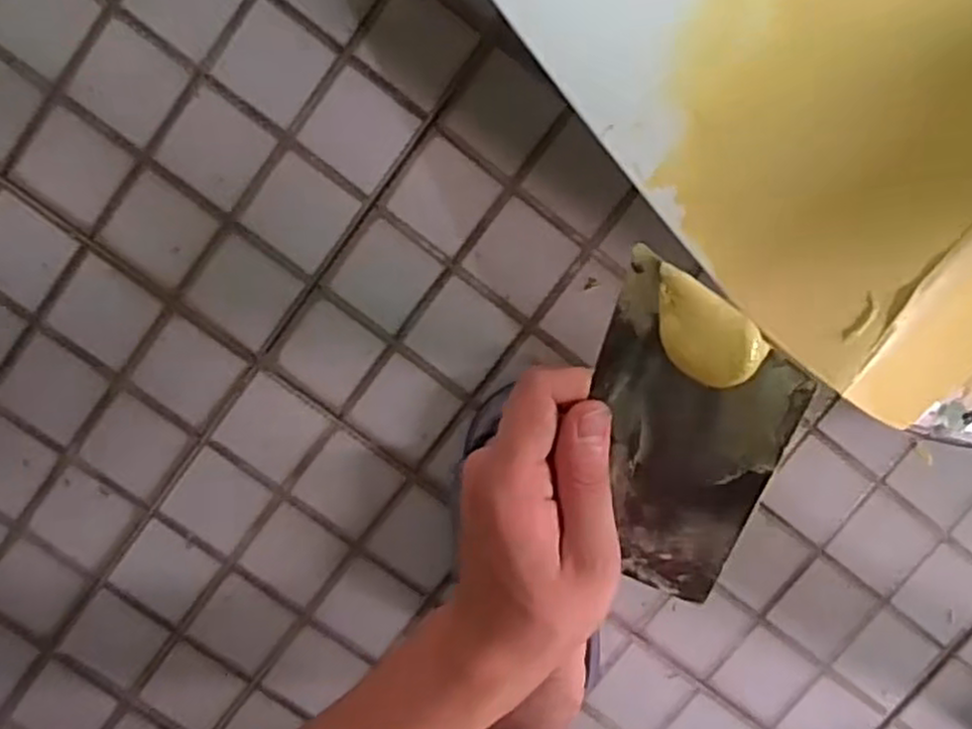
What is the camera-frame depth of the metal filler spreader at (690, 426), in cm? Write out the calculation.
Edges: (760, 336), (629, 578)
True span across the line of sight ≈ 10.3 cm
Span in the image = sqrt((760 - 629)^2 + (578 - 336)^2) = 275 px
Focal length ≈ 770 px
Depth = focal length * true span / span in the image = 770 * 10.3 / 275 = 28.8 cm
